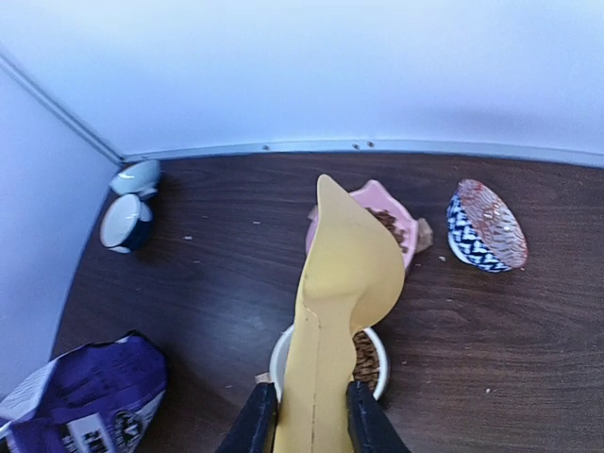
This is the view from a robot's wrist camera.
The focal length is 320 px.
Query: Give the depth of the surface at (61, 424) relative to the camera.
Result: About 202 millimeters.
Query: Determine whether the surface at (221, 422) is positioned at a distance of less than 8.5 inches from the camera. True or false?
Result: False.
